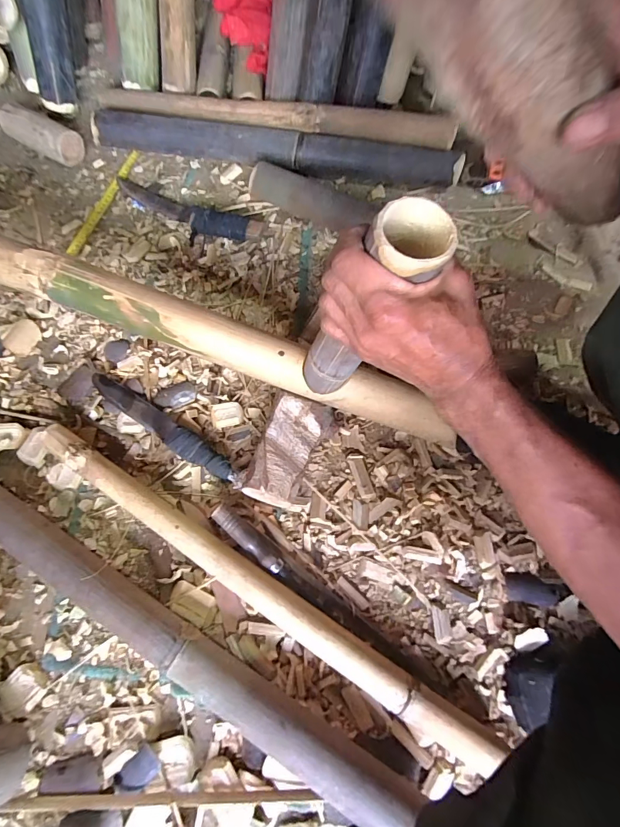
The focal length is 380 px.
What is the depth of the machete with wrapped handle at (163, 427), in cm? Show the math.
Edges: (92, 374), (235, 481)
True span ~ 25.6 cm
Span in pixels = sqrt((235 - 92)**2 + (481 - 374)**2) = 179 px
Distance from the camera = focal length * true span / span in pixels = 380 * 25.6 / 179 = 54.3 cm
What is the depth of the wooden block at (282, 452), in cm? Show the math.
Edges: (306, 400), (269, 505)
True span ~ 15.0 cm
Span in pixels = sqrt((306 - 269)**2 + (505 - 400)**2) = 111 px
Distance from the camera = focal length * true span / span in pixels = 380 * 15.0 / 111 = 51.4 cm
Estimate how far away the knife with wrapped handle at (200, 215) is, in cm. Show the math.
Edges: (119, 187), (264, 232)
True span ~ 26.5 cm
Span in pixels = sqrt((264 - 119)**2 + (232 - 187)**2) = 152 px
Distance from the camera = focal length * true span / span in pixels = 380 * 26.5 / 152 = 66.2 cm
